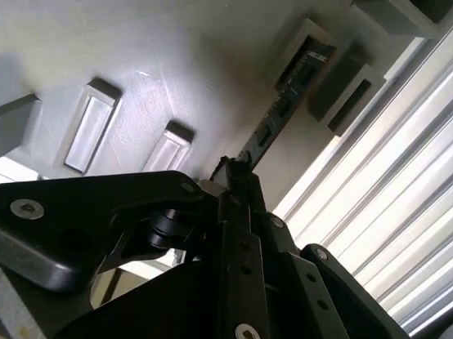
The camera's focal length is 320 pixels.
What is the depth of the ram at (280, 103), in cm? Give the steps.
Physical span ≈ 6.0 cm
Edge pixels: (248, 153), (321, 43)
Span in pixels = √((321 - 248)² + (153 - 43)²) = 132 px
Depth = focal length × physical span / span in pixels = 320 × 6.0 / 132 = 14.5 cm
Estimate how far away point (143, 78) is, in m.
0.18
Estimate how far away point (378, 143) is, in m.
0.21
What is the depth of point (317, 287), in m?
0.09
